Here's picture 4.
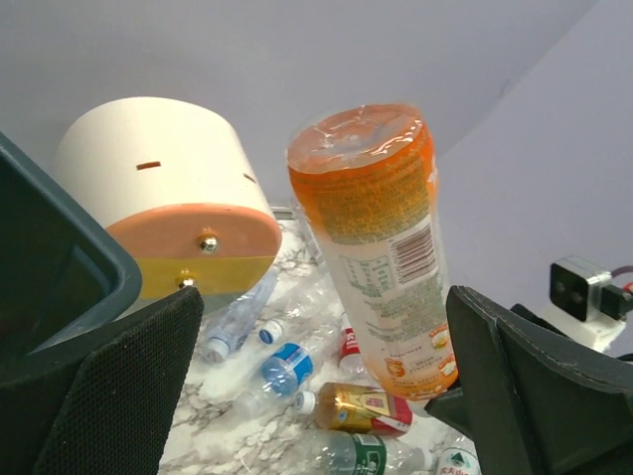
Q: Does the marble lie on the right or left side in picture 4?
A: left
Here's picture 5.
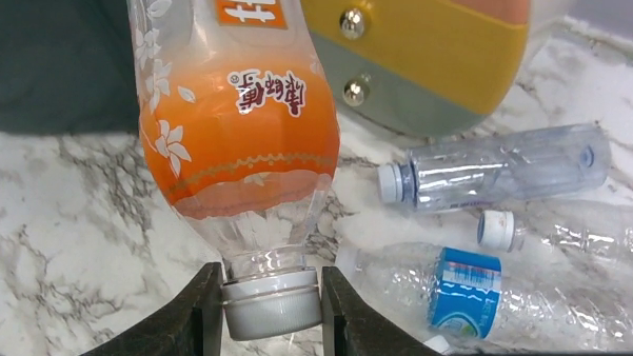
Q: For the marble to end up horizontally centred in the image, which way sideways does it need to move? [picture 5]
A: right
